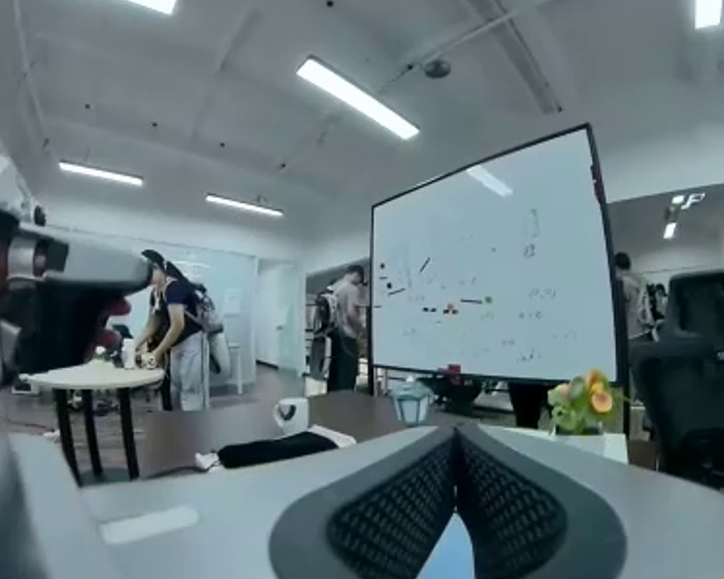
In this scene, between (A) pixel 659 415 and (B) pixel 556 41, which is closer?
(A) pixel 659 415

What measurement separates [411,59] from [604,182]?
224.5 cm

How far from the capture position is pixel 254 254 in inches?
230.56

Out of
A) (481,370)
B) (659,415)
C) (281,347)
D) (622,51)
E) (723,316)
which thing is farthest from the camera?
(281,347)

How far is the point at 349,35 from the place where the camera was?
2.248 m

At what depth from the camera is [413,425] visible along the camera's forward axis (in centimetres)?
49.8

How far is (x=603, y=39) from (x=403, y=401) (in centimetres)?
319.8

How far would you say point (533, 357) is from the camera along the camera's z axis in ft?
2.778

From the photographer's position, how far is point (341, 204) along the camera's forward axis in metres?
5.374

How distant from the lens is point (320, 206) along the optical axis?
20.072 ft

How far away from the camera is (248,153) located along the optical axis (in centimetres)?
446.6

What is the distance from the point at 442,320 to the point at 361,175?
14.075 feet

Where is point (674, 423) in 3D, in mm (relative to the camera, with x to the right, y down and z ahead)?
(708, 339, 397)

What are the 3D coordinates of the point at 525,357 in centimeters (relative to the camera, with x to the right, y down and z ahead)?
(54.3, 23.9, 87.2)

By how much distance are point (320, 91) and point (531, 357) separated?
3477 millimetres

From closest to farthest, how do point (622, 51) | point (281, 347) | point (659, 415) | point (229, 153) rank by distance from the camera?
point (659, 415), point (622, 51), point (229, 153), point (281, 347)

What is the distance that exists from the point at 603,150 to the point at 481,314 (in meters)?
2.507

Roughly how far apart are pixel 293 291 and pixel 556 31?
605.7 cm

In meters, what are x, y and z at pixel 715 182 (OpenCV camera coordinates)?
(2.810, -0.941, 1.181)

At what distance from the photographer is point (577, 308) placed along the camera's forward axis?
73.4 cm

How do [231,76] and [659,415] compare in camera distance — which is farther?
[231,76]

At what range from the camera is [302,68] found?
1.847 meters

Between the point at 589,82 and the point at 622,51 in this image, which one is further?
the point at 589,82
